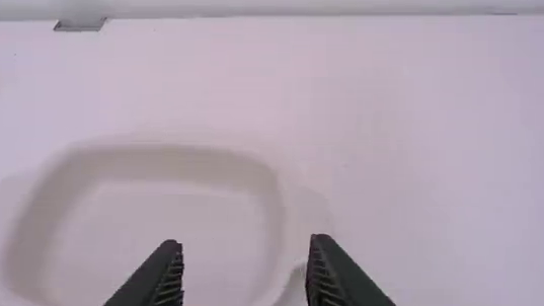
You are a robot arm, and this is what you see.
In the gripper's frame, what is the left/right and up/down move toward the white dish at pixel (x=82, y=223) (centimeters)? Shift 13 cm to the left and 14 cm down.
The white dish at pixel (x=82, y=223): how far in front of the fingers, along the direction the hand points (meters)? 0.17 m or so.
